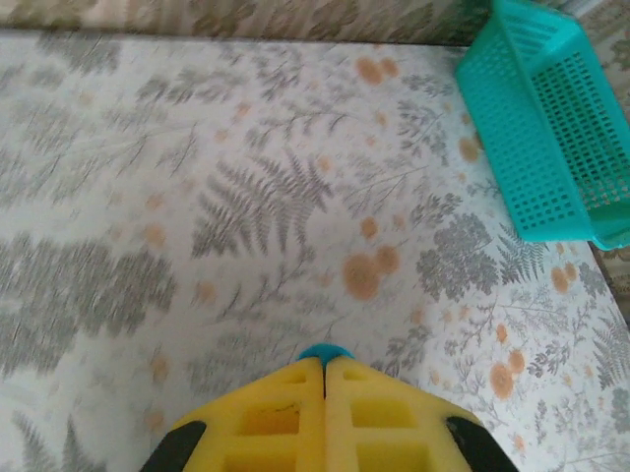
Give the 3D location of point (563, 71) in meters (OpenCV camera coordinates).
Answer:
(0.409, -0.276, 0.633)

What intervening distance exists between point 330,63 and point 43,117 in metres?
0.30

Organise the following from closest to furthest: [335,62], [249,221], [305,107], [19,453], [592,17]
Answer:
[19,453] → [249,221] → [305,107] → [335,62] → [592,17]

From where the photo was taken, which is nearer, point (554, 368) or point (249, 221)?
point (249, 221)

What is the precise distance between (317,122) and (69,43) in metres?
0.23

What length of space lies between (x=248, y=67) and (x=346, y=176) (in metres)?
0.15

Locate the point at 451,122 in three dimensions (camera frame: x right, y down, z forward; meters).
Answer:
(0.187, -0.161, 0.538)

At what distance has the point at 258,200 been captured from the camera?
347 mm

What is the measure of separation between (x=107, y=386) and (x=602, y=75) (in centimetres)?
76.6

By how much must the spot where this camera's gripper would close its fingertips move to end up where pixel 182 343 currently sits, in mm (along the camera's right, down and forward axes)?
(-102, 45, 188)

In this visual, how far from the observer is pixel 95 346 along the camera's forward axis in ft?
0.83

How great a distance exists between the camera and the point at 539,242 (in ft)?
1.85

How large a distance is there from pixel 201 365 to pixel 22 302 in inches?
4.81

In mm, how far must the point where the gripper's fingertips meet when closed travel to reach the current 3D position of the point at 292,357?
238

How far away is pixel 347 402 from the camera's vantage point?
0.228 feet

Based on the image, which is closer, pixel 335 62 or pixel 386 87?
pixel 335 62

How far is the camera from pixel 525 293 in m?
0.51

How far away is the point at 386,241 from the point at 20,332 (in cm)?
31.7

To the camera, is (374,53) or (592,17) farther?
(592,17)

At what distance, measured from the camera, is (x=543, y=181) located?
0.48 metres

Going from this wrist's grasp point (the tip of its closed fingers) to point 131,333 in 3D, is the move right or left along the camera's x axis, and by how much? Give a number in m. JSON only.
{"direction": "left", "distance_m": 0.133}

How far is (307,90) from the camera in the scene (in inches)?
16.38

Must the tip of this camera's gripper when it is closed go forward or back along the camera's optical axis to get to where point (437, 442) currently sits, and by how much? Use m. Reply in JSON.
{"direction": "back", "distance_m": 0.037}

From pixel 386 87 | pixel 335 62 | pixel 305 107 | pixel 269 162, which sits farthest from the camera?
pixel 386 87

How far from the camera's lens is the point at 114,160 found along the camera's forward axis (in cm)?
29.3

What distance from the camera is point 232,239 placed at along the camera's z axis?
0.32 meters

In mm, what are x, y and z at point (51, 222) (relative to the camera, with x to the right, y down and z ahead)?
(-183, -10, 261)
